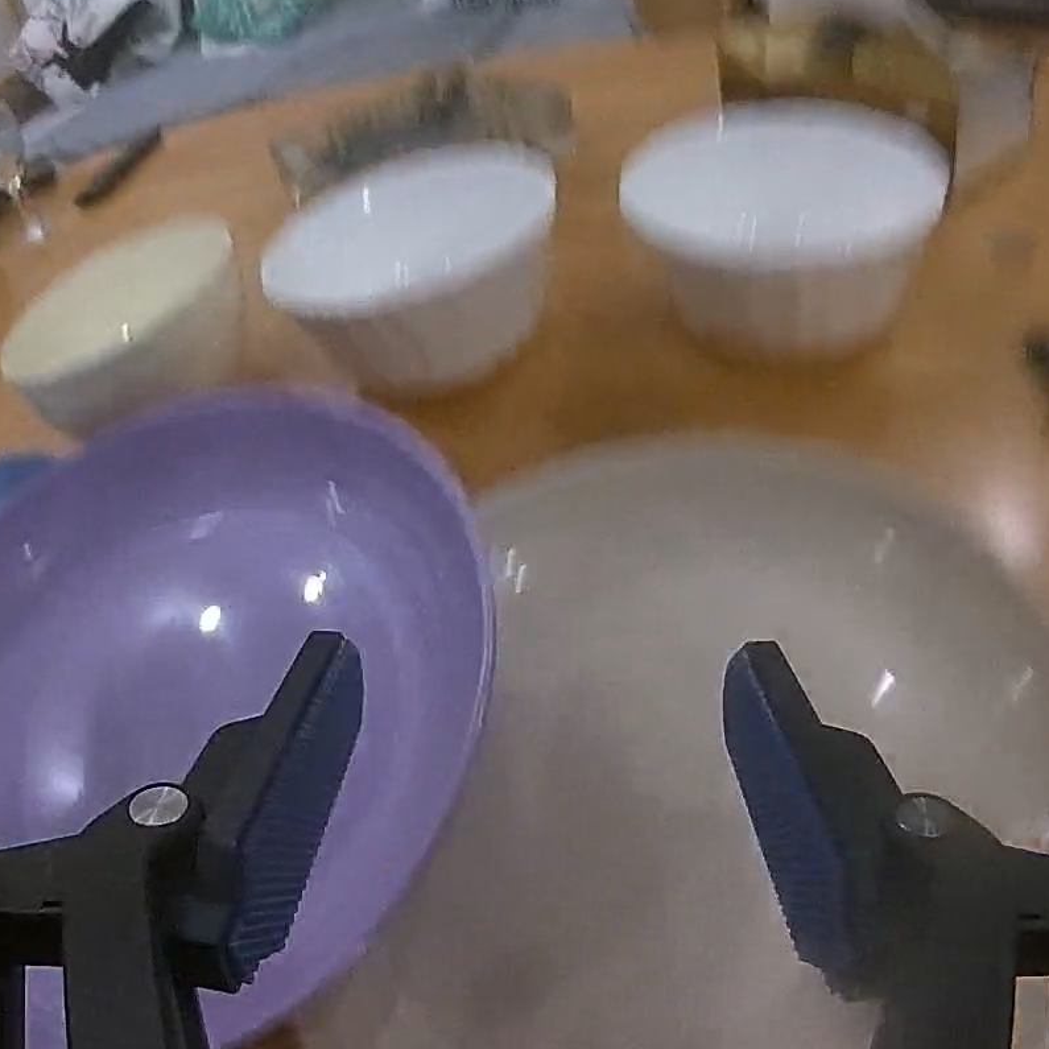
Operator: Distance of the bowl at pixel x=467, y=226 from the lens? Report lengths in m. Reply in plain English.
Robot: Relative to the camera, the bowl at pixel x=467, y=226 sits at a depth of 0.353 metres.
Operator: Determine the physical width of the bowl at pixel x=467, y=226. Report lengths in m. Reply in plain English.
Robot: The span of the bowl at pixel x=467, y=226 from edge to edge is 0.095 metres.
